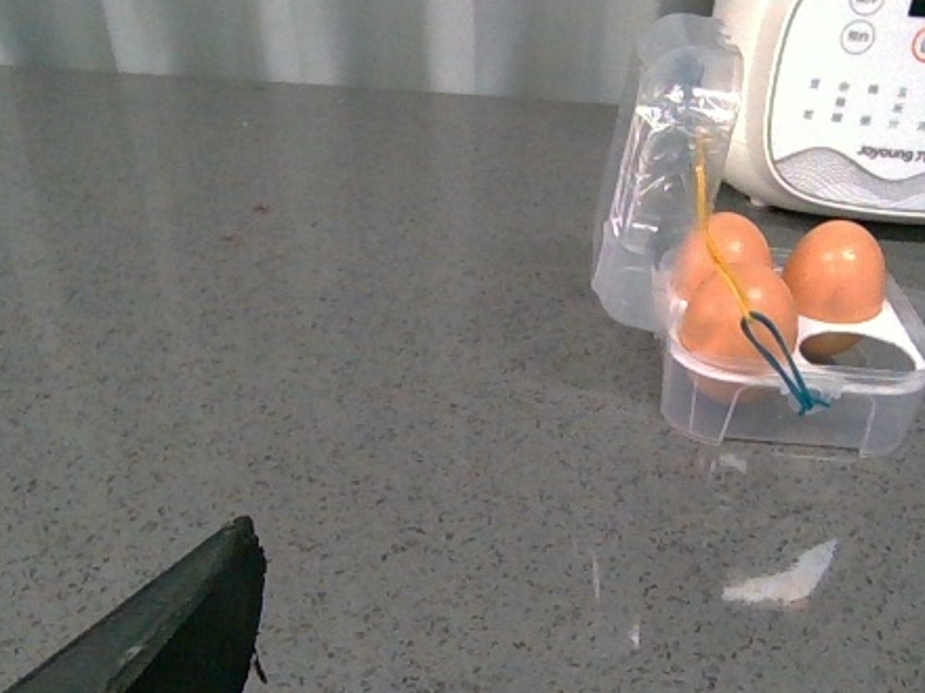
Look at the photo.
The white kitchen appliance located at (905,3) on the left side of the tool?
No

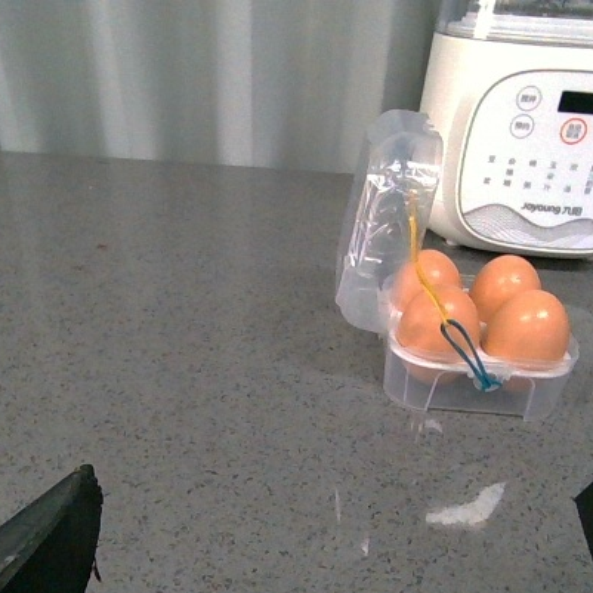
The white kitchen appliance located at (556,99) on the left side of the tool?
No

